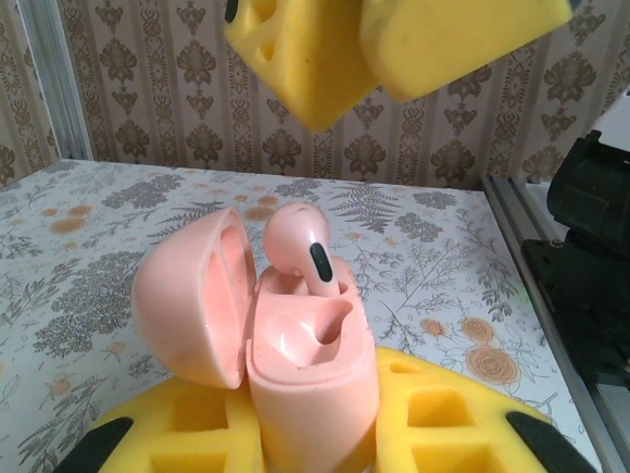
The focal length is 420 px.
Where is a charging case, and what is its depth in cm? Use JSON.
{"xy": [310, 385], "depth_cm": 5.7}
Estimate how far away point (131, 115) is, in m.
0.75
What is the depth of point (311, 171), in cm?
73.2
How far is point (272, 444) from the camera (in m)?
0.06
